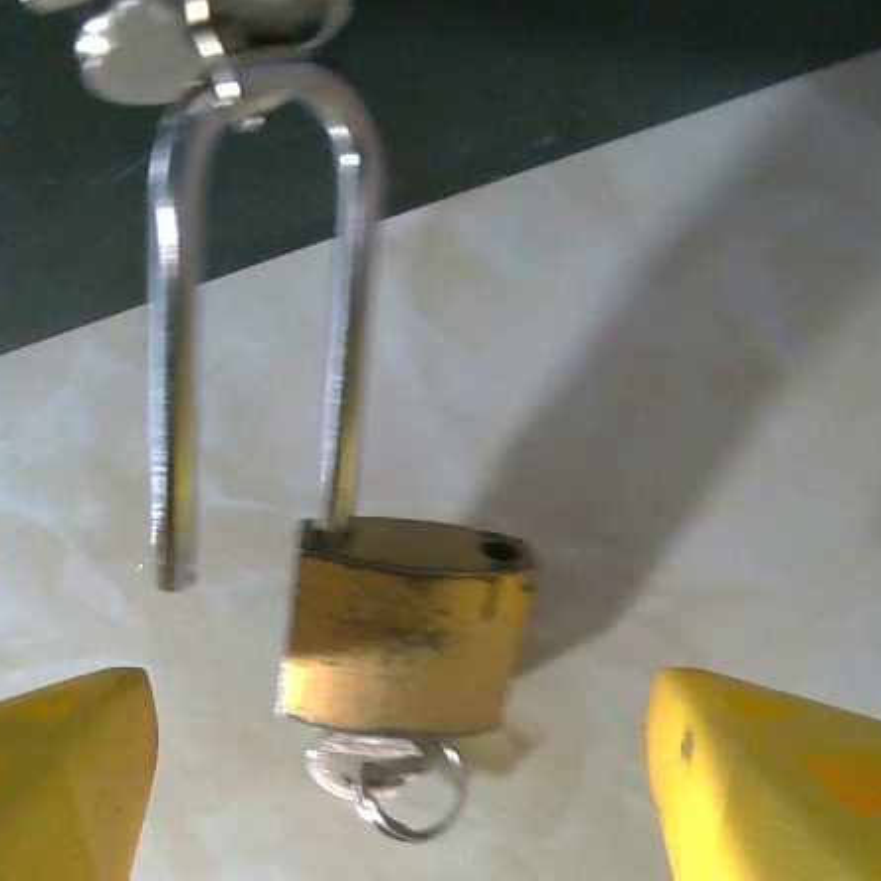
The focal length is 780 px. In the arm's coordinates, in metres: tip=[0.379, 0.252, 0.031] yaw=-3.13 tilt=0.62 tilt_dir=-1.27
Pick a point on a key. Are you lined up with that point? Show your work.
Key: at (341, 763)
Where the gripper would land if it went straight down: (406, 703)
Offset right in the image ≈ -0.012 m
Offset up in the image ≈ -0.013 m
Image right, in the arm's axes = (cos(yaw), sin(yaw)) = (cos(-3.13), sin(-3.13)) = (-1.000, -0.012)
Image up, in the arm's axes = (-sin(yaw), cos(yaw)) = (0.012, -1.000)
Move = offset right × image right + offset up × image up = -0.012 × (-1.000, -0.012) + (-0.013) × (0.012, -1.000) = (0.012, 0.013) m
New position = tip + move = (0.379, 0.252) + (0.012, 0.013) = (0.391, 0.265) m
Distance to move = √(0.012² + 0.013²) = 0.018 m
Lined up (within 0.02 m)? 0.018 < 0.02, so yes
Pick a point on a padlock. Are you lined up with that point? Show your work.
Padlock: at (406, 624)
Where the gripper would land if it went straight down: (406, 703)
Offset right in the image ≈ 0.001 m
Offset up in the image ≈ 0.010 m
Image right, in the arm's axes = (cos(yaw), sin(yaw)) = (cos(-3.13), sin(-3.13)) = (-1.000, -0.012)
Image up, in the arm's axes = (-sin(yaw), cos(yaw)) = (0.012, -1.000)
Move = offset right × image right + offset up × image up = 0.001 × (-1.000, -0.012) + 0.010 × (0.012, -1.000) = (-0.001, -0.010) m
New position = tip + move = (0.379, 0.252) + (-0.001, -0.010) = (0.378, 0.242) m
Distance to move = √((-0.001)² + (-0.010)²) = 0.010 m
Lined up (within 0.02 m)? 0.010 < 0.02, so yes
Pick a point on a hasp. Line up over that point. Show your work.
Hasp: at (189, 20)
Where the gripper would land if it went straight down: (406, 703)
Offset right in the image ≈ -0.007 m
Offset up in the image ≈ 0.061 m
Image right, in the arm's axes = (cos(yaw), sin(yaw)) = (cos(-3.13), sin(-3.13)) = (-1.000, -0.012)
Image up, in the arm's axes = (-sin(yaw), cos(yaw)) = (0.012, -1.000)
Move = offset right × image right + offset up × image up = -0.007 × (-1.000, -0.012) + 0.061 × (0.012, -1.000) = (0.008, -0.061) m
New position = tip + move = (0.379, 0.252) + (0.008, -0.061) = (0.387, 0.191) m
Distance to move = √(0.008² + (-0.061)²) = 0.062 m
Lined up already (within 0.02 m)? 0.062 ≥ 0.02, so no
